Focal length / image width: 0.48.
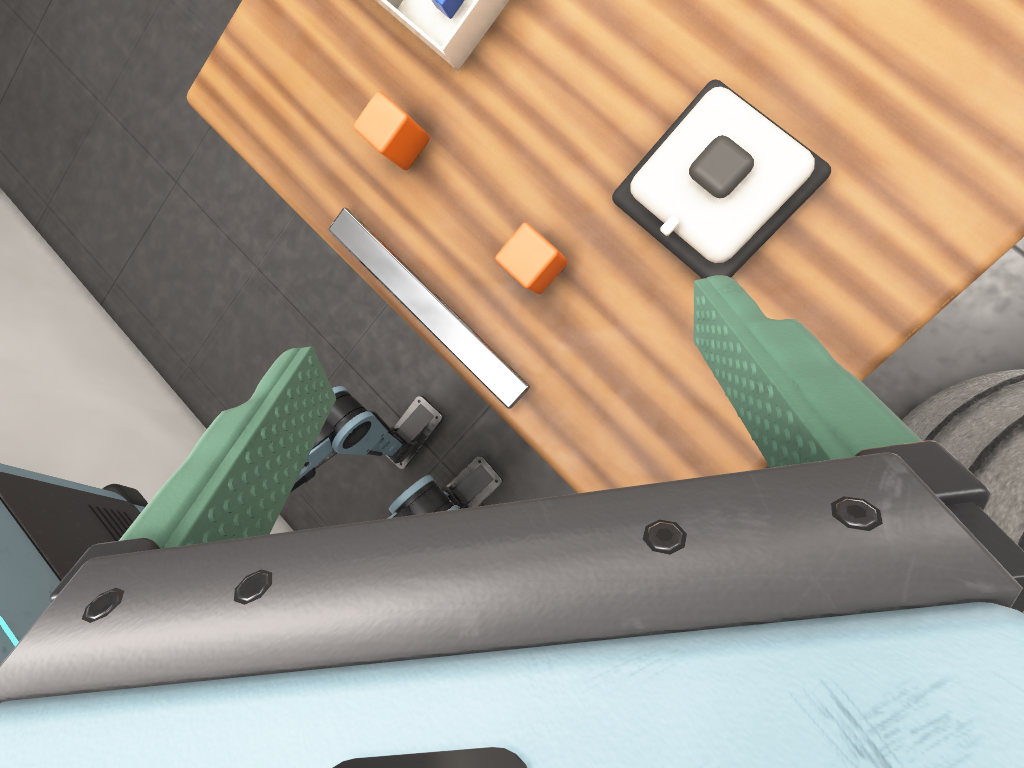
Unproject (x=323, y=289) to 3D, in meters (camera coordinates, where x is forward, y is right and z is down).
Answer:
(1.452, -0.535, -0.268)

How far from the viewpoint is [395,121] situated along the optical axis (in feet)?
1.443

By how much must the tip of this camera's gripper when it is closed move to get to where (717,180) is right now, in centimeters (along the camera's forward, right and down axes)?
(21.3, 15.0, -13.3)

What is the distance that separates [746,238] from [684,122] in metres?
0.100

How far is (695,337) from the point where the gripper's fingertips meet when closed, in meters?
0.056

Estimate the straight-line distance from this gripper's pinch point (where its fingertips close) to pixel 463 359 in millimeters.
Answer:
329

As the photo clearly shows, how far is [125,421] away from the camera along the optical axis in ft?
4.616

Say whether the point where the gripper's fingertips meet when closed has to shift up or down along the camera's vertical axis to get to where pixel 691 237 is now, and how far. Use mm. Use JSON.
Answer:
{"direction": "up", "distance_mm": 100}

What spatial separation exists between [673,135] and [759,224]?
9.4cm

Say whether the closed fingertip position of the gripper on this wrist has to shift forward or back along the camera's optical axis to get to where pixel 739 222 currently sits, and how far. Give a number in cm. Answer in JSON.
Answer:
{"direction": "forward", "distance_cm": 22.5}

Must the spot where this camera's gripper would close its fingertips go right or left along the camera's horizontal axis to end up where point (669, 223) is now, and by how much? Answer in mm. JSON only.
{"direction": "right", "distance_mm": 122}

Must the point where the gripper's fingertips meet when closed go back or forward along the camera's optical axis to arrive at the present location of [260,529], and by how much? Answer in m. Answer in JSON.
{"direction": "back", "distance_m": 0.038}

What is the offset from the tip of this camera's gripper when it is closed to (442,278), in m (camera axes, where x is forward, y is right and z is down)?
(0.337, -0.064, -0.089)

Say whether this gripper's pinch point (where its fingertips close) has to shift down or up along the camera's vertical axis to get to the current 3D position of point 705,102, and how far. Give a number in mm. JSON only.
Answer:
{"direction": "up", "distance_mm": 197}

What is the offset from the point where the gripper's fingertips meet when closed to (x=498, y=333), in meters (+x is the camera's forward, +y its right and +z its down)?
(0.324, -0.010, -0.035)

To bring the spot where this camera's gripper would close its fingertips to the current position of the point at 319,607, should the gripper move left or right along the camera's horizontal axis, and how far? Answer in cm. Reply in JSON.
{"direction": "left", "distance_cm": 1.9}

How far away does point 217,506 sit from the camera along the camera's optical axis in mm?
103

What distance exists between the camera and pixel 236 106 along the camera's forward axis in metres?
0.545

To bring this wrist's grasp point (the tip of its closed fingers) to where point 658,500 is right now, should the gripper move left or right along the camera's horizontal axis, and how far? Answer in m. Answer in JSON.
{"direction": "right", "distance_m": 0.021}

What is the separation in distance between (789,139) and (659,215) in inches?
3.95
